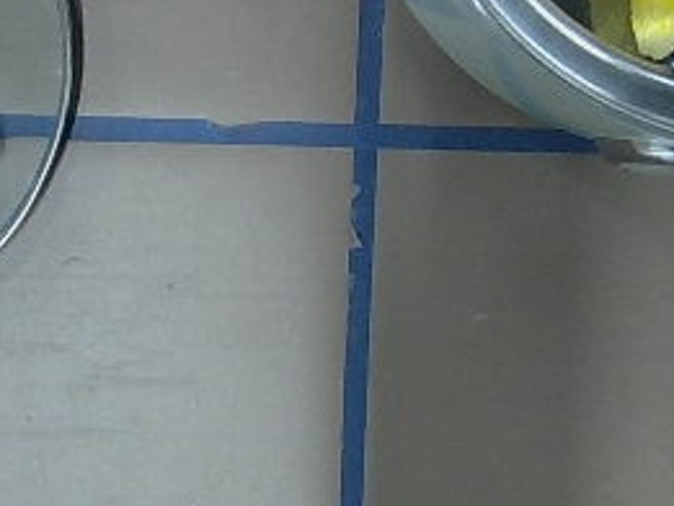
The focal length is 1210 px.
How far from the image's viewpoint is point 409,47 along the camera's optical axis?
0.484 meters

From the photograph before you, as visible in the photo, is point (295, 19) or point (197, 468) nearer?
point (295, 19)

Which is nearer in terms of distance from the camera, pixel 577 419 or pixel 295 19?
pixel 295 19

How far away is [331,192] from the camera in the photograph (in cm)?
49.4

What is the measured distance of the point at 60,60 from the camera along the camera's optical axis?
48.1 cm

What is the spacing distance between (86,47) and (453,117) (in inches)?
5.89

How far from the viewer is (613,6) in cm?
43.5

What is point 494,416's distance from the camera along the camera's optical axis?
1.678ft

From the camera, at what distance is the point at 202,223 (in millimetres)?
495

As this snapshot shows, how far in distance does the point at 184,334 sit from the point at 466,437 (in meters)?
0.126

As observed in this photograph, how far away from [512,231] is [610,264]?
4.3 centimetres

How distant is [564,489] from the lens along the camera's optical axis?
0.517 m

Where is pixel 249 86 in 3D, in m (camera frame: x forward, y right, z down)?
(0.485, -0.035, -0.067)

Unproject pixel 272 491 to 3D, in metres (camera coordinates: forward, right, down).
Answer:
(0.515, -0.028, 0.102)

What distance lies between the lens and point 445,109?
48.8 cm

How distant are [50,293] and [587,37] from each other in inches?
9.92

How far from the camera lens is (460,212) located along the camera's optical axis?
1.627 feet

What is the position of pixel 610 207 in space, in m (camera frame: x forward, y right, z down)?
(0.497, 0.112, -0.018)

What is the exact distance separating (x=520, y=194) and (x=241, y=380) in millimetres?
139

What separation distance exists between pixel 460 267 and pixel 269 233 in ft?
0.262

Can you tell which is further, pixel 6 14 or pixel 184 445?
pixel 184 445
